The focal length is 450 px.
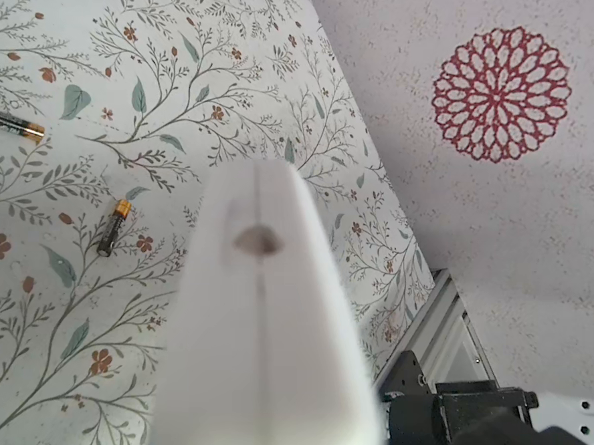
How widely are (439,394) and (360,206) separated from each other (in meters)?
0.24

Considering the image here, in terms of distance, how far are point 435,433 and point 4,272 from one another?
1.312 feet

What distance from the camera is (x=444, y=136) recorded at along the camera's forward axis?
27.53 inches

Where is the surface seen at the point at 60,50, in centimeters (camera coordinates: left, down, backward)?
(18.4, -12.5, -33.1)

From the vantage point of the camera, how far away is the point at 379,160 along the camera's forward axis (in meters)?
0.69

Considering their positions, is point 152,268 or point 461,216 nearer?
point 152,268

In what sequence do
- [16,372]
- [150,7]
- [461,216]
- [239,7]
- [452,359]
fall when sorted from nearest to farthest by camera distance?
[16,372] < [150,7] < [239,7] < [452,359] < [461,216]

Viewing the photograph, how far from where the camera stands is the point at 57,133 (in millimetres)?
311

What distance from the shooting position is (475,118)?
669 millimetres

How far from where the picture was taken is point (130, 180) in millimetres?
347

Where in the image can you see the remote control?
[264, 369]

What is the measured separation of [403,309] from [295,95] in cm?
30.1

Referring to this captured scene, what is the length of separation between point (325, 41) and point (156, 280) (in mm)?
467

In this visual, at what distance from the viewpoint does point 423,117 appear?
0.70 meters

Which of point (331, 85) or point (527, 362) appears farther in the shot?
point (527, 362)

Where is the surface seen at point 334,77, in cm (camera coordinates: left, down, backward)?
(-5.1, -19.9, -65.8)

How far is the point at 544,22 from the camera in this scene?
594 millimetres

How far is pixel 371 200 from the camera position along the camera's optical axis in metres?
0.64
